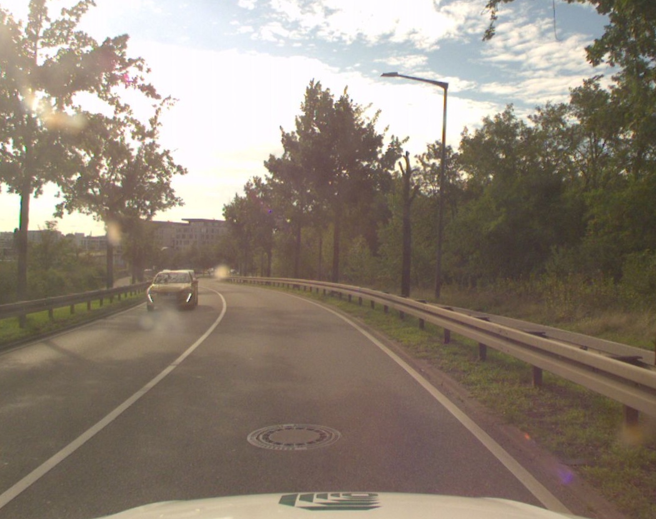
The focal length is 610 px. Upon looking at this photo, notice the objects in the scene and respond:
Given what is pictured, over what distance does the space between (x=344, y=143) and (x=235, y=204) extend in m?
38.9

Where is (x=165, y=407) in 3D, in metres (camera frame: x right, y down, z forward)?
(-1.79, 1.61, 6.64)

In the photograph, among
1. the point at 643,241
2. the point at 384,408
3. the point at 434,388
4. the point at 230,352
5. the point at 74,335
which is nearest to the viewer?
the point at 384,408

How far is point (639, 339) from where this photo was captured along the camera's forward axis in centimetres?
1169

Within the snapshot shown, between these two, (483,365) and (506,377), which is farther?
(483,365)

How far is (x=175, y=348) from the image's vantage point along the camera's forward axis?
38.3ft

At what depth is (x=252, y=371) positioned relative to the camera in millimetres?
8842

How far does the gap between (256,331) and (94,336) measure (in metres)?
3.86

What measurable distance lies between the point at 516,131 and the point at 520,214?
18.0ft

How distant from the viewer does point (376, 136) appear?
87.6 feet

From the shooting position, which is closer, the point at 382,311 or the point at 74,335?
the point at 74,335

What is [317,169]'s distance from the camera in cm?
2678

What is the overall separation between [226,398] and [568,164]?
30.2 m

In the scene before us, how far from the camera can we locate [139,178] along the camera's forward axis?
2780 centimetres

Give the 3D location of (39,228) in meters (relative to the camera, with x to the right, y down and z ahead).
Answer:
(-21.12, -2.22, 43.93)

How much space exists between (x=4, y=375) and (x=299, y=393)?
15.8 ft

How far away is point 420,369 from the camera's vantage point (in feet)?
28.2

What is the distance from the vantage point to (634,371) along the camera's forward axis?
16.4 feet

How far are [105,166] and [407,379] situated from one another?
82.5ft

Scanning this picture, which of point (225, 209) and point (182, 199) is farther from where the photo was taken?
point (225, 209)

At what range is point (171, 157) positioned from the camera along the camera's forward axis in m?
30.8

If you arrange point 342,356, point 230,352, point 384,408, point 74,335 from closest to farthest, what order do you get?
point 384,408 < point 342,356 < point 230,352 < point 74,335

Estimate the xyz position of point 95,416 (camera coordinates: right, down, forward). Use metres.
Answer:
(-2.47, 1.64, 6.36)
